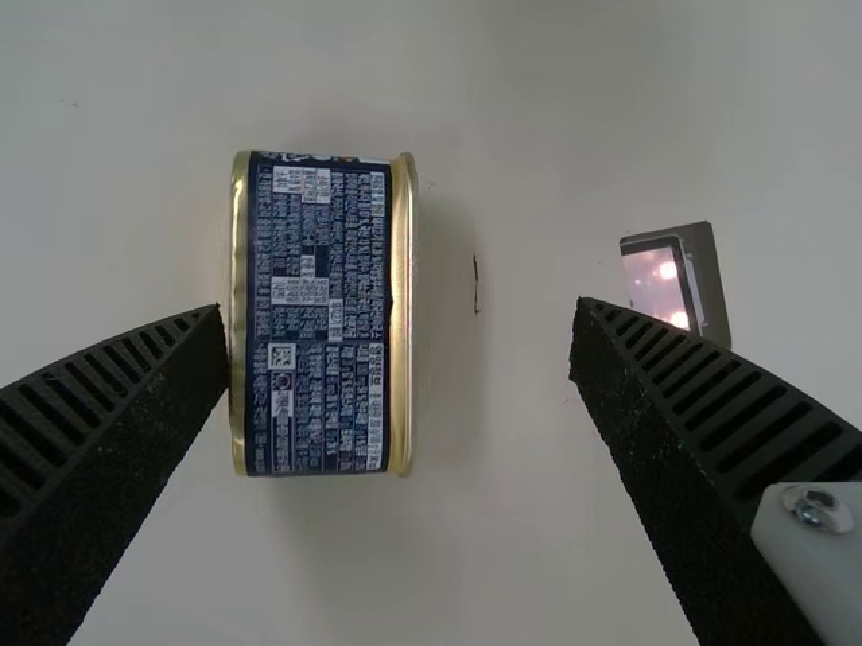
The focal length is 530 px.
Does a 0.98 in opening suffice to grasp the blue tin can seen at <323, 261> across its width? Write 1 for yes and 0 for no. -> 0
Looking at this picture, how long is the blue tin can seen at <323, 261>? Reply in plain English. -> It's about 3.5 in long.
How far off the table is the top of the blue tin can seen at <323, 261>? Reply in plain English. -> It reaches 2.3 in.
